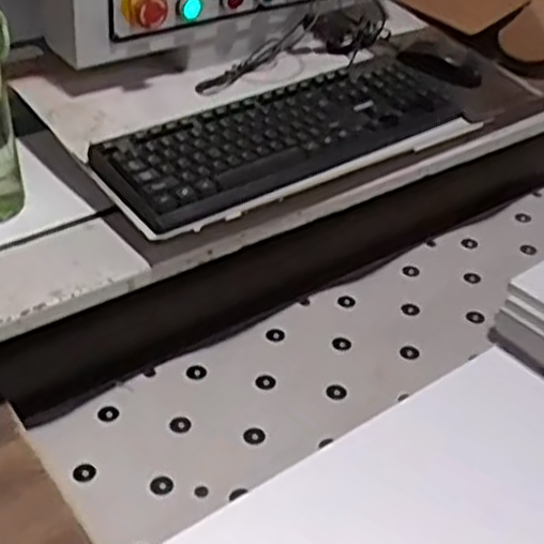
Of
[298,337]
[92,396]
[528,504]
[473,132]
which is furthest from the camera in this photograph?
[473,132]

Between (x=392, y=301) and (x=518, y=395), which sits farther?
(x=392, y=301)

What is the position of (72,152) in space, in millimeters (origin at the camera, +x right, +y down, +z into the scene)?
(-208, -124, 842)

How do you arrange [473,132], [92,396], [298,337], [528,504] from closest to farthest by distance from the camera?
1. [528,504]
2. [92,396]
3. [298,337]
4. [473,132]

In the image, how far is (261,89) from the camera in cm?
95.8

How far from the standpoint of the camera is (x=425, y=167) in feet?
2.990

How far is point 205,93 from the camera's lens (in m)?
0.947

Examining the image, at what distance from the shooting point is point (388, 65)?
1019 millimetres

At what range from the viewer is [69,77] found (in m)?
0.915

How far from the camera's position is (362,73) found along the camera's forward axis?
3.248 ft

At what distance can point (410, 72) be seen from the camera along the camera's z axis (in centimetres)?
101.1

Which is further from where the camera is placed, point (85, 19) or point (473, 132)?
point (473, 132)

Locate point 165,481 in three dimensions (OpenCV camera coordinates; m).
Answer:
(-0.094, 0.184, 0.723)

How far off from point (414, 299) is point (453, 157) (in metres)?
0.170

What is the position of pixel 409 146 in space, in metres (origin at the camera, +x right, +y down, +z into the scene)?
(0.157, -0.144, 0.942)

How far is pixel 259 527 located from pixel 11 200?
0.404 meters

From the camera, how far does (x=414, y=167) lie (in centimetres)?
91.0

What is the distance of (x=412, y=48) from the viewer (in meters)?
1.053

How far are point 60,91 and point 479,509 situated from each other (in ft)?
2.016

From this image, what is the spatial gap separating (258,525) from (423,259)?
408 millimetres

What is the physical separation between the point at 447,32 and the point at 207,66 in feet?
1.059

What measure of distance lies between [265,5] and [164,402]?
497mm

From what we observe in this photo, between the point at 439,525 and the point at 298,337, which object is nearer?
the point at 439,525
